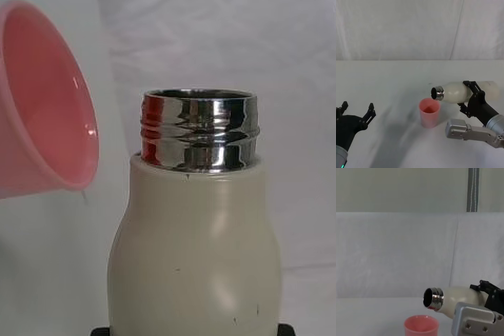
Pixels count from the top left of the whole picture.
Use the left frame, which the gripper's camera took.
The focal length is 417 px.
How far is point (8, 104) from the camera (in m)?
0.121
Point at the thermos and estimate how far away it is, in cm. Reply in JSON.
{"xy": [194, 284], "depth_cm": 13.5}
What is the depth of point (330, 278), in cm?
53.6
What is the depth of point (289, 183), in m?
0.552
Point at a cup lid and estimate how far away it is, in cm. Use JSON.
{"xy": [199, 136], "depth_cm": 12.6}
